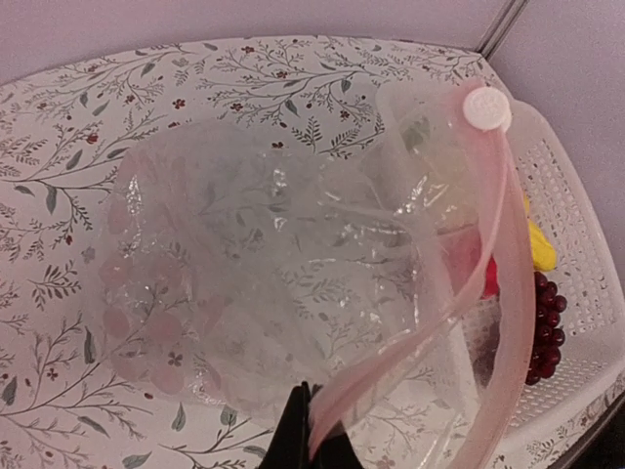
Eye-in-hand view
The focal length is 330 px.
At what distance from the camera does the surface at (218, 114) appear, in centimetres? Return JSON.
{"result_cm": 37.6}
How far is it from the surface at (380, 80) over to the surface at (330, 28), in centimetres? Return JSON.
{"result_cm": 14.2}
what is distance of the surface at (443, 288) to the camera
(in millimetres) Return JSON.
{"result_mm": 229}
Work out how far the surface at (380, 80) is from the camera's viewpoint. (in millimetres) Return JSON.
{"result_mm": 460}
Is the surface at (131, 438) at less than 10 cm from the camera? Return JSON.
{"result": false}
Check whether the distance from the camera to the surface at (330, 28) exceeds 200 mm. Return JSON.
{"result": true}
